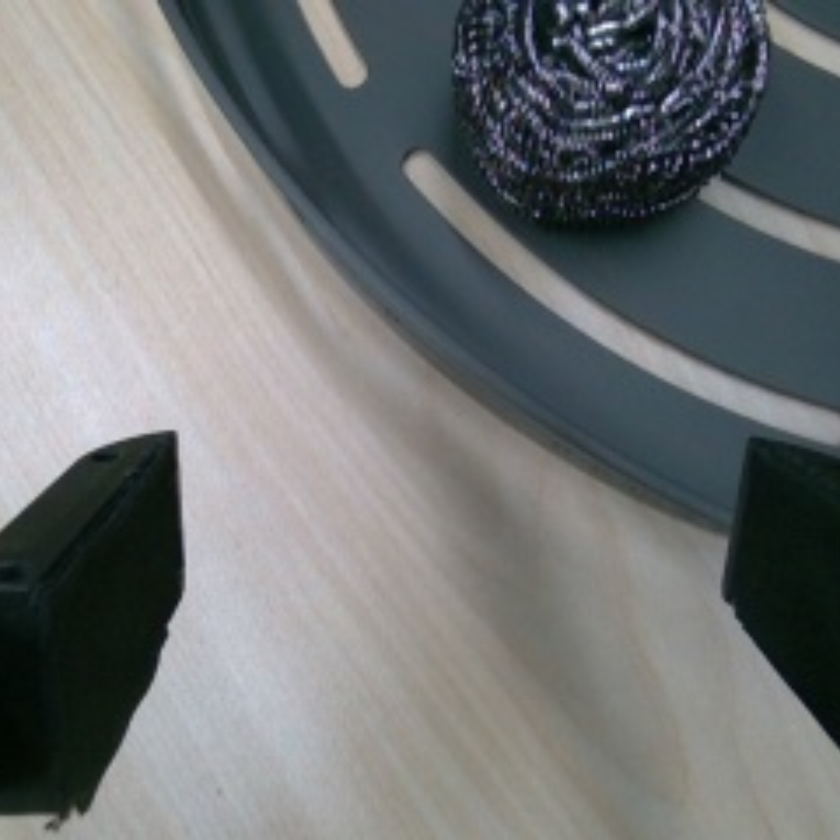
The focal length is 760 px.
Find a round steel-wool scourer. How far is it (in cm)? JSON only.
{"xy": [607, 85], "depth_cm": 13.7}
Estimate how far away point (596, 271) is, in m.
0.17
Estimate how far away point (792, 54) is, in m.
0.17
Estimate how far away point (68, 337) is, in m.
0.18
